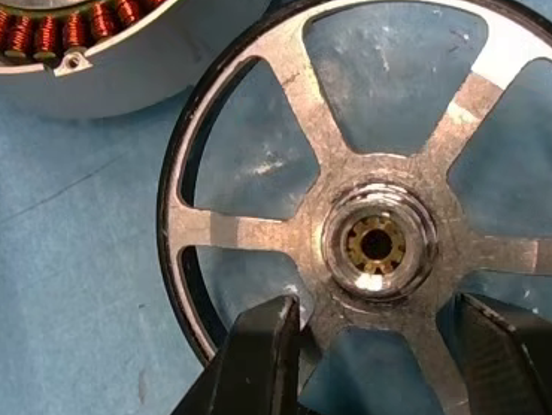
Looking at the spoked rotor at column 405, row 226 and point column 182, row 312, what sits nearer the lens is the spoked rotor at column 405, row 226.
The distance from point column 264, row 26 to the spoked rotor at column 405, row 226 is 5.0 cm.
Seen from the camera, point column 334, row 161 lies at a depth of 11.3 cm.
Seen from the camera, point column 221, row 154 lies at a depth of 13.2 cm.
Point column 221, row 154 and point column 182, row 312 sit about 3.6 cm from each other.
Point column 96, row 287 sits 13.6 cm from the camera.
In camera coordinates, point column 264, row 26 has a depth of 12.1 cm.
The camera sees point column 179, row 272 at a depth of 12.9 cm.
